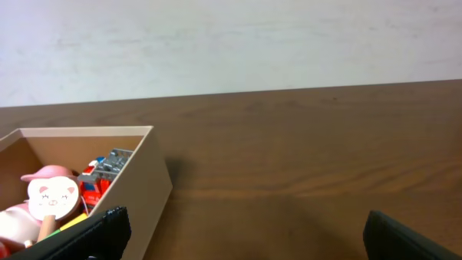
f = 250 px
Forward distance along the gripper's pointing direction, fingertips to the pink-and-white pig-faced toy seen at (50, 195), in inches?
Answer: 6.3
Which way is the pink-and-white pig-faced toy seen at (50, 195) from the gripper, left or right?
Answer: left
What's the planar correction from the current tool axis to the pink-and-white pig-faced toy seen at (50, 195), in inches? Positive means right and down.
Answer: (-8.9, 4.3)
